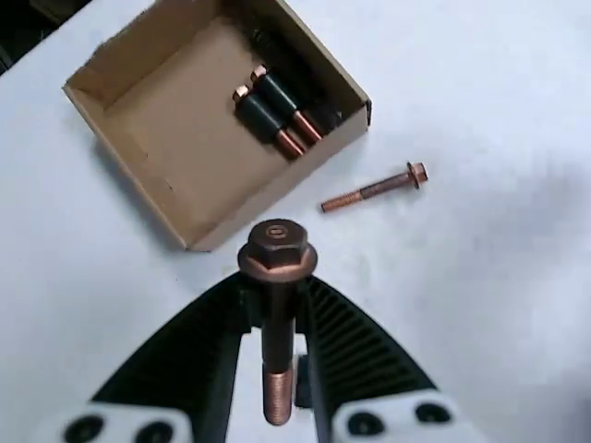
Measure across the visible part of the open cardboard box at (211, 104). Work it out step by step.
Actual size ~ 15.1 cm
Endpoints: (125, 172), (309, 28)
Size in pixels = sqrt((309 - 125)**2 + (172 - 28)**2) = 234 px
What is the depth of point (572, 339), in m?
0.27
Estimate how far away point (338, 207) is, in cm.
29.6
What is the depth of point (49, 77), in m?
0.36
